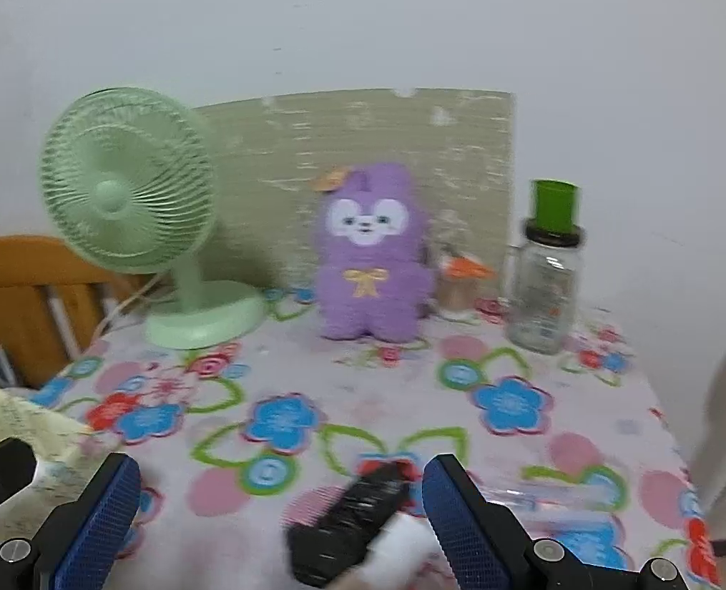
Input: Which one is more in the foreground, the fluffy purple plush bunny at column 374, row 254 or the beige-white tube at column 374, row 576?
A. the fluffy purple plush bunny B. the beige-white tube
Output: B
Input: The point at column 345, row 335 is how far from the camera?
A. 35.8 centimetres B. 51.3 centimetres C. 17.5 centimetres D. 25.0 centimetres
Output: B
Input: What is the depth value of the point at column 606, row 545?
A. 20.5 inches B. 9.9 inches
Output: B
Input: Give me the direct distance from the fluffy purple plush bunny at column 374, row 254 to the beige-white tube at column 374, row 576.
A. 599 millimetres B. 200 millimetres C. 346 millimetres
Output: C
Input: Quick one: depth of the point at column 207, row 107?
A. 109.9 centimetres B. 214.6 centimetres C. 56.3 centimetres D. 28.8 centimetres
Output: C
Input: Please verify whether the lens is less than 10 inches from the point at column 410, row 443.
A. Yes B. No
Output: B
